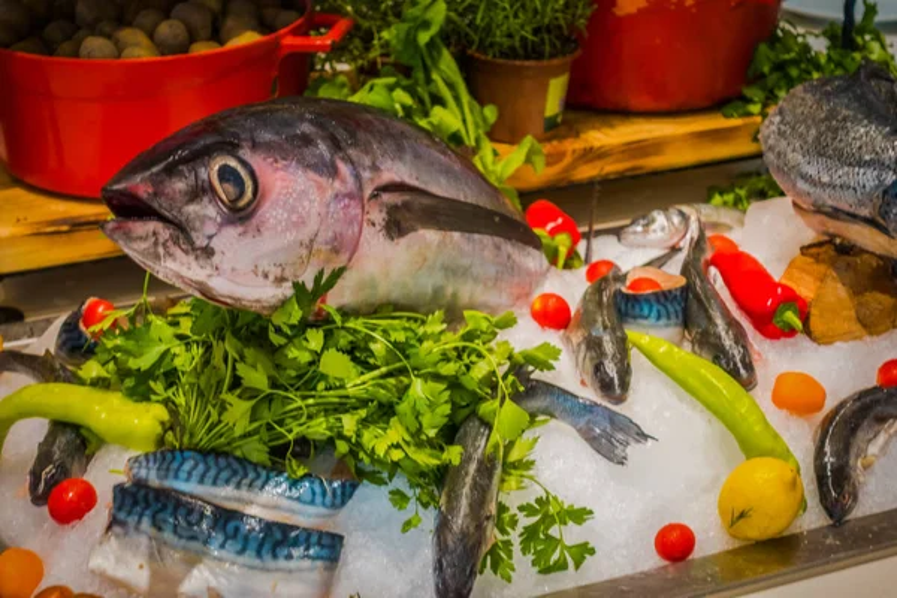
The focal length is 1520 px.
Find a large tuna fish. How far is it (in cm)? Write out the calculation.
Position in the image: (322, 211)
Edge pixels: (106, 187), (540, 244)
Apparent size = √((540 − 106)² + (244 − 187)²) = 438 px
Real size ≈ 32.1 cm
Distance = focal length × real size ÷ apparent size = 1520 × 32.1 ÷ 438 = 111.4 cm
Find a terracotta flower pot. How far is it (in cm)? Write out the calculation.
Position in the image: (521, 93)
Edge pixels: (470, 84), (564, 102)
Apparent size = √((564 − 470)² + (102 − 84)²) = 96 px
Real size ≈ 10.7 cm
Distance = focal length × real size ÷ apparent size = 1520 × 10.7 ÷ 96 = 169.4 cm
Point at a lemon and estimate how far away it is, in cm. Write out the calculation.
Position in the image: (760, 498)
Edge pixels: (725, 529), (794, 470)
Apparent size = √((794 − 725)² + (529 − 470)²) = 91 px
Real size ≈ 7.1 cm
Distance = focal length × real size ÷ apparent size = 1520 × 7.1 ÷ 91 = 118.6 cm
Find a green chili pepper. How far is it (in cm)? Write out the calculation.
Position in the image: (718, 396)
Edge pixels: (627, 331), (799, 467)
Apparent size = √((799 − 627)² + (467 − 331)²) = 219 px
Real size ≈ 17.9 cm
Distance = focal length × real size ÷ apparent size = 1520 × 17.9 ÷ 219 = 124.2 cm
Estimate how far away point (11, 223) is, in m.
1.51
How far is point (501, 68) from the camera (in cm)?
166.7
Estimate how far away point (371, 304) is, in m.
1.19
